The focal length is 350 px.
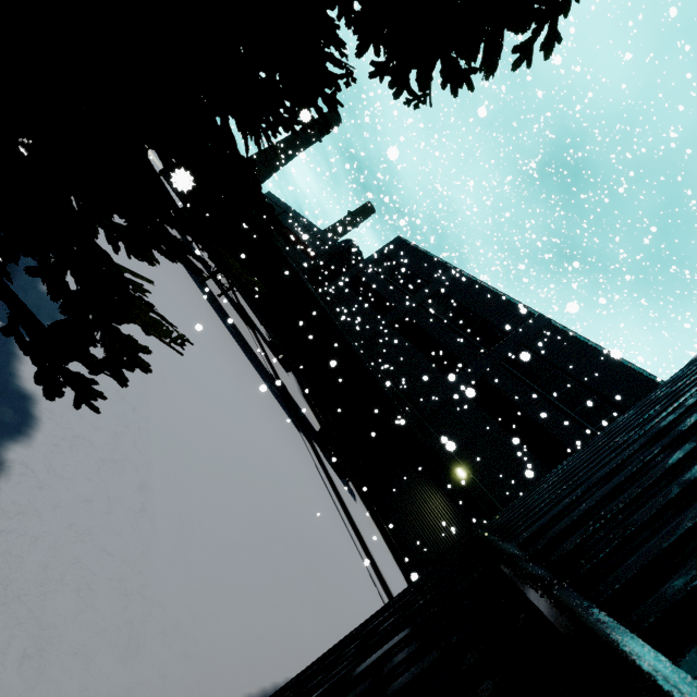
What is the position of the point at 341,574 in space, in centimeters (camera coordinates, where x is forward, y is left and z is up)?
(842, 17, -546)

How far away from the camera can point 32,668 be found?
85.4 inches

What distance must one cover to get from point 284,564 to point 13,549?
4.60m

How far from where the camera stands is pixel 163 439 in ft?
17.6

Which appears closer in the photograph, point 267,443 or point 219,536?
point 219,536

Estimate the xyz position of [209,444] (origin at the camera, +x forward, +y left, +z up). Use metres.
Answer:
(6.60, 2.63, -1.82)

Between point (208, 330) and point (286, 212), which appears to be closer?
point (208, 330)

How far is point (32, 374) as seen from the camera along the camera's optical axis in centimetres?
369

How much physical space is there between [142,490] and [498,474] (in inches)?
670

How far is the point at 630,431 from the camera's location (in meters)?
2.27

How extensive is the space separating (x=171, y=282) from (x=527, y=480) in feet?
57.6

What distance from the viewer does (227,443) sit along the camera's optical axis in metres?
7.37

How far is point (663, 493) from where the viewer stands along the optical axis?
1.31m

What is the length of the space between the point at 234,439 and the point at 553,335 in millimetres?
19763

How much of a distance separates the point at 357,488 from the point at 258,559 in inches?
575

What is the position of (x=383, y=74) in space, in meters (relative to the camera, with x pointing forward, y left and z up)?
(3.44, -0.35, 2.70)

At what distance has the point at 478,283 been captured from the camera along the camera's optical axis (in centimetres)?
2567

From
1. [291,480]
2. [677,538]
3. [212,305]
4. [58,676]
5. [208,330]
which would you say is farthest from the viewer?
[212,305]

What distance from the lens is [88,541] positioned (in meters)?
3.04

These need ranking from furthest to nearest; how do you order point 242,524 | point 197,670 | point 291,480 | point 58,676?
1. point 291,480
2. point 242,524
3. point 197,670
4. point 58,676

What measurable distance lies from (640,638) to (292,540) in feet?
24.0

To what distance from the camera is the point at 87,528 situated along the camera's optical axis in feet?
10.2

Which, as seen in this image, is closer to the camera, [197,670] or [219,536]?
[197,670]
